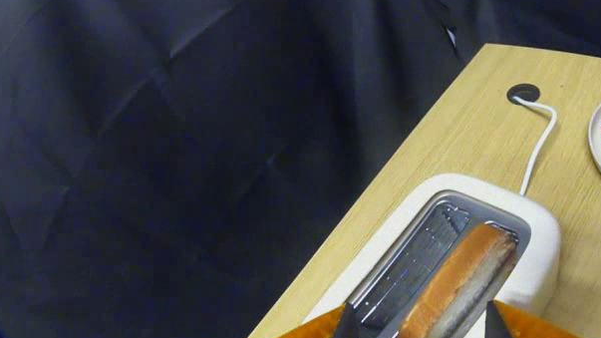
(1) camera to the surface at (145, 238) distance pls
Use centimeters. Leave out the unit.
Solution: 67.0
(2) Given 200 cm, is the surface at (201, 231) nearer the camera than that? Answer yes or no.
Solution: yes
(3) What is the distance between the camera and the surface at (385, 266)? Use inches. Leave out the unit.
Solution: 8.6
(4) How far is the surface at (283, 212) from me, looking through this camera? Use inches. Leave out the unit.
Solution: 32.6
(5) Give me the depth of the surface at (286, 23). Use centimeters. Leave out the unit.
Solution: 70.8
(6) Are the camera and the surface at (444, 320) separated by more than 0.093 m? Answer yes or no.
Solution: yes
